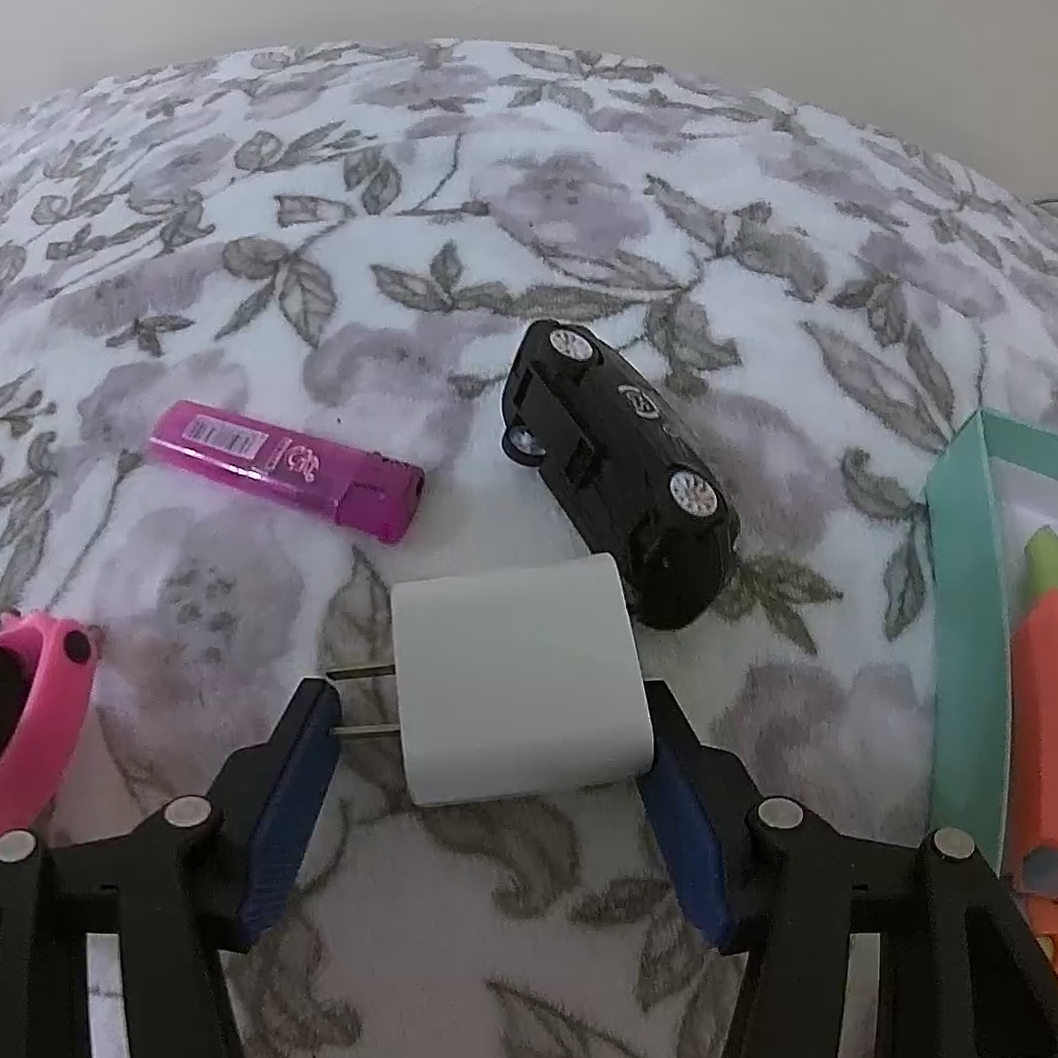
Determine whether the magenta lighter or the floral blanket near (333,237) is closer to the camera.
Pretty sure it's the magenta lighter.
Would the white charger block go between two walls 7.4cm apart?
Yep
